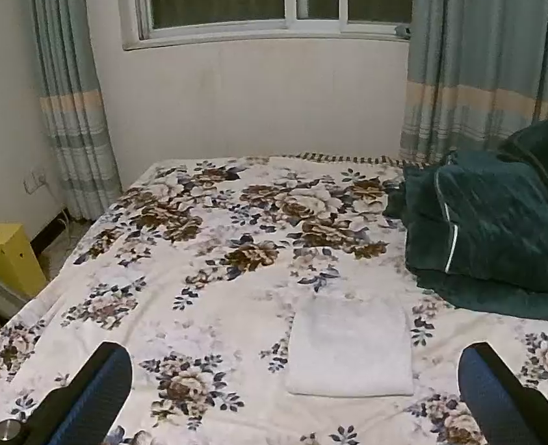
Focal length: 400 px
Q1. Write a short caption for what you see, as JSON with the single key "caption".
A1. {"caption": "A folded white cloth and a dark green bundle on a flowery bed beneath a window"}

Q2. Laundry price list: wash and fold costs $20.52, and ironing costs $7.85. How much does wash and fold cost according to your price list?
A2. Wash and fold costs $20.52.

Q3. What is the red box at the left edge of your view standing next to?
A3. The box at the left edge is yellow, not red, and it stands beside the bed near the wall.

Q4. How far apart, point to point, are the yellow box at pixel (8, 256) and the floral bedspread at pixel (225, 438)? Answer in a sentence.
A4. The 3D distance between the yellow box at pixel (8, 256) and the floral bedspread at pixel (225, 438) comes to 1.41 m.

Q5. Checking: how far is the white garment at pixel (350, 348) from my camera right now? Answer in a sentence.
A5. Looking through the camera, the white garment at pixel (350, 348) is about 0.78 m away.

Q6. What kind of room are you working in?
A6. You appear to be in a bedroom, with a bed in front of you and a curtained window behind it.

